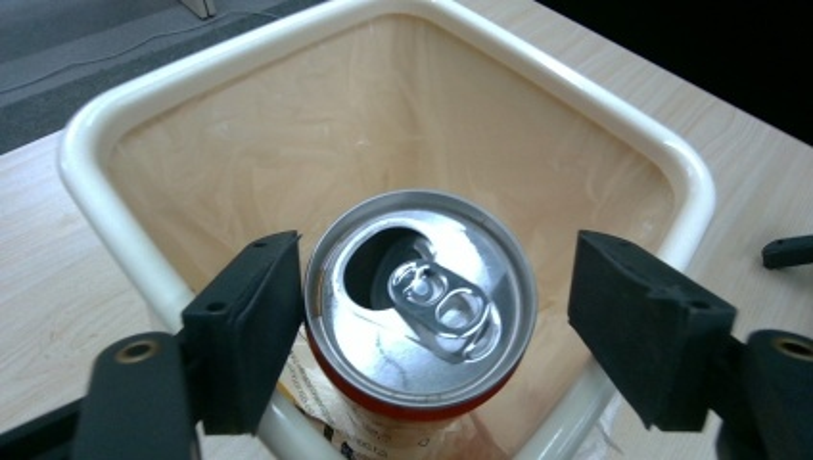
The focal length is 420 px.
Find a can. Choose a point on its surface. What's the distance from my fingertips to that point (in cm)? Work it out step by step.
Where the fingertips would meet: pixel (442, 257), depth: about 11.4 cm
Can: pixel (422, 282), depth: about 9.8 cm
Forward = object depth - fingertip depth = 9.8 - 11.4 = -1.6 cm
Right of the fingertips: about -0.6 cm
Down from the fingertips: about 0.5 cm
Straight-line distance = sqrt(forward^2 + right^2 + down^2) = sqrt((-1.6)^2 + (-0.6)^2 + 0.5^2) = 1.8 cm
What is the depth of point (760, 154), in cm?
36.8
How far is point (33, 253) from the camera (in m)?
0.25
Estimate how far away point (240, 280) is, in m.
0.07
